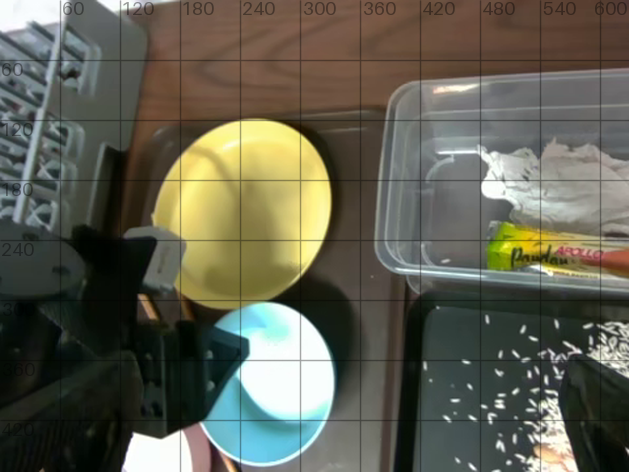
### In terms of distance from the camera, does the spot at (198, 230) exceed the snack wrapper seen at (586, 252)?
yes

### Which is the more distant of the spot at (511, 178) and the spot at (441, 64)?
spot at (441, 64)

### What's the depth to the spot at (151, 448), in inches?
15.6

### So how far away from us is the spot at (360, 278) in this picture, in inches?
14.6

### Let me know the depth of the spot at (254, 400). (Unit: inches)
14.7

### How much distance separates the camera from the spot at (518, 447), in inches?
11.7

